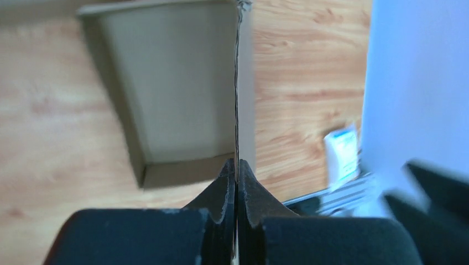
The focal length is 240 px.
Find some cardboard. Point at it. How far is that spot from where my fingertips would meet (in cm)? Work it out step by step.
Where the fingertips would meet: pixel (236, 162), depth ≈ 14.9 cm
Cardboard: pixel (170, 48), depth ≈ 40.4 cm
Ahead = object depth - fingertip depth = 40.4 - 14.9 = 25.5 cm
Right of the fingertips ≈ -11.5 cm
Down from the fingertips ≈ -16.4 cm
Total distance = sqrt(ahead^2 + right^2 + down^2) = sqrt(25.5^2 + (-11.5)^2 + (-16.4)^2) = 32.4 cm
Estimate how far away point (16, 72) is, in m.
0.325
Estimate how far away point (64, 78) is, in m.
0.350
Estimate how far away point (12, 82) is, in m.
0.326
